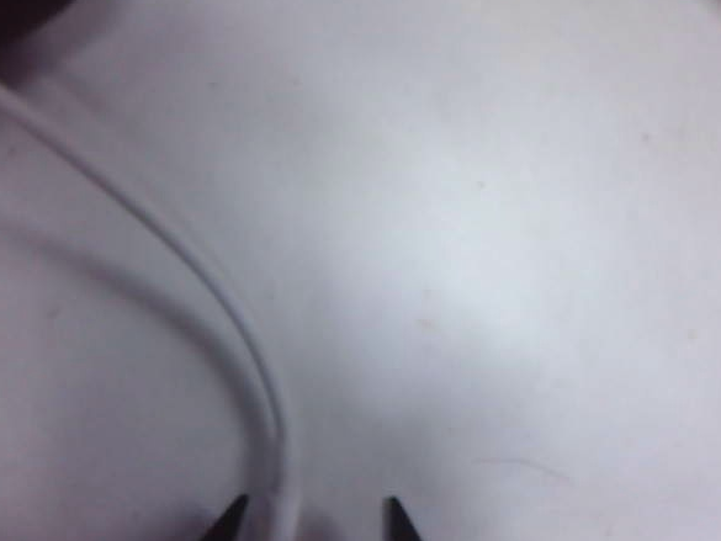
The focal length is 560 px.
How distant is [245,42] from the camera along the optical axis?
0.382ft

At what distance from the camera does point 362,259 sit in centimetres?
11.6

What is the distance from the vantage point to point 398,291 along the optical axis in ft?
0.38

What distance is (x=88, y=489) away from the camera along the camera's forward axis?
109 millimetres

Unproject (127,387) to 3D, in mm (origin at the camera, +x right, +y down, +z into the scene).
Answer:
(-46, 23, 111)

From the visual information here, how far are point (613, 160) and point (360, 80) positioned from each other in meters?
0.06

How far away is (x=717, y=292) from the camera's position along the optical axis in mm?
122

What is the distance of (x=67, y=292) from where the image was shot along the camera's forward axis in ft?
0.36

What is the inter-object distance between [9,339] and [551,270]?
0.11 m

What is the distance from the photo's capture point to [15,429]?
10.9 cm

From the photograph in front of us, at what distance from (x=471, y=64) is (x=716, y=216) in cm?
6.4

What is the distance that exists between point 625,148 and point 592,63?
0.02m

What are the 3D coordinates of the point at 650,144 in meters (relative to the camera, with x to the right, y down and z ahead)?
(0.063, -0.028, 0.122)

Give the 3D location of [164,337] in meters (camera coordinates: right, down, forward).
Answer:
(-0.039, 0.013, 0.112)

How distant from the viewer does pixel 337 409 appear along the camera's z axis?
0.374ft

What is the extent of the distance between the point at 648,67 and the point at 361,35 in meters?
0.06

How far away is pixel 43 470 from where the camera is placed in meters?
0.11

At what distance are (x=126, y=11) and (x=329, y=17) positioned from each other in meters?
0.04
